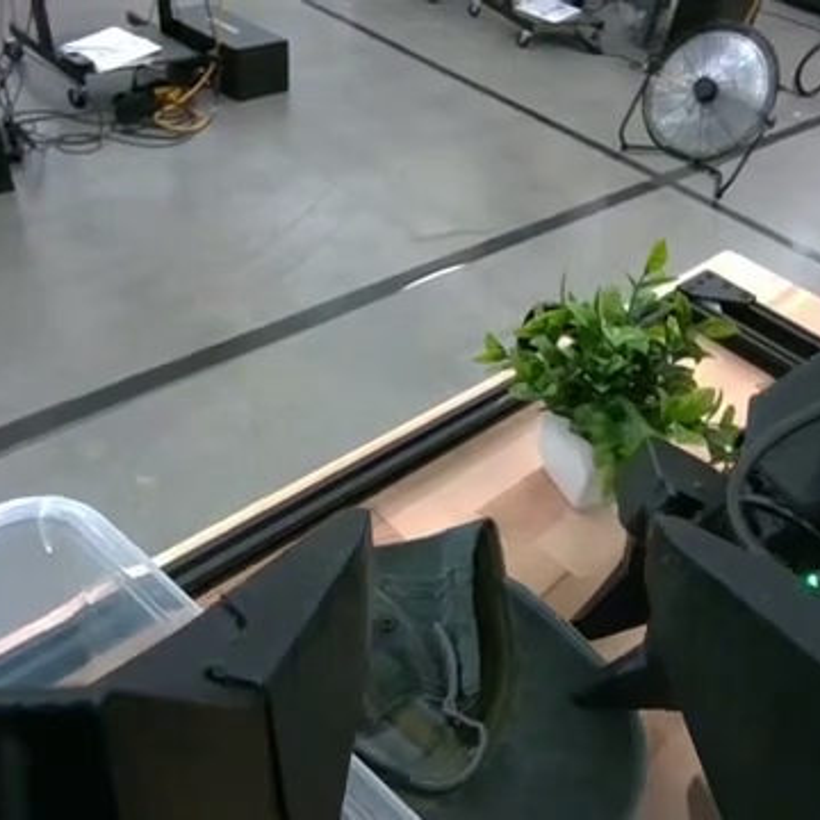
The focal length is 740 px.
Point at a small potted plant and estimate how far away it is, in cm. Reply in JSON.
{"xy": [600, 354], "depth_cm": 45.9}
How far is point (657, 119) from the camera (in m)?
3.071
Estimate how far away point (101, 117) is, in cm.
279.3
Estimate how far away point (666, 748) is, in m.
0.414
